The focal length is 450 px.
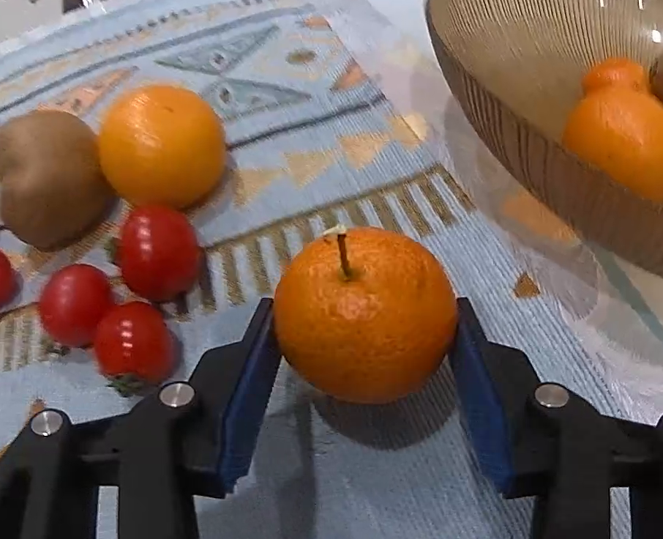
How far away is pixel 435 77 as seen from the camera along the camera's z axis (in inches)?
9.44

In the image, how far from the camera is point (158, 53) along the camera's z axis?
271 mm

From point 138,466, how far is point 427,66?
0.26m

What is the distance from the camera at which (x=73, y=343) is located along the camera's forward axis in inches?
5.66

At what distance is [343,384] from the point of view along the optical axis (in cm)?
10.6

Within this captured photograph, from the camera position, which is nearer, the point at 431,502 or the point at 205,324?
the point at 431,502

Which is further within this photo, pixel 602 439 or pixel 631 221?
pixel 631 221

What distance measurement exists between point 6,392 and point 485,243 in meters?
0.20

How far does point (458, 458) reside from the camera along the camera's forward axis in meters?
0.12

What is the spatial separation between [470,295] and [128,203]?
0.507ft

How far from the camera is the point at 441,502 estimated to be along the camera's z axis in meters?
0.11

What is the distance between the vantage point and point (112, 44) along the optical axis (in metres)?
0.29

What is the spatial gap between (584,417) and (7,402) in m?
0.19

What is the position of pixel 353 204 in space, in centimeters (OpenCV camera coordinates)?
(0.9, -2.6, 18.0)

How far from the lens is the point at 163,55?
0.880 ft

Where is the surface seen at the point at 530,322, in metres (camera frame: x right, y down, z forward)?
(0.066, 0.019, 0.140)

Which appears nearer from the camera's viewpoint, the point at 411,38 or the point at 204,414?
the point at 204,414

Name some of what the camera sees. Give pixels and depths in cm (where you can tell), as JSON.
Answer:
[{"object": "patterned cloth", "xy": [399, 504], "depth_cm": 11.5}, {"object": "ribbed glass bowl", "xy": [508, 6]}, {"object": "orange", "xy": [365, 314], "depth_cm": 9.9}]
